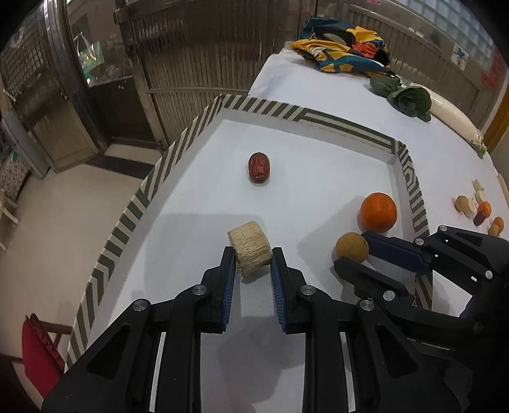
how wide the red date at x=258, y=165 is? 0.019 meters.
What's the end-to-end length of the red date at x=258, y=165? 0.028 meters.
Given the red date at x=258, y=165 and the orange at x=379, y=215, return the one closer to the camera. The orange.
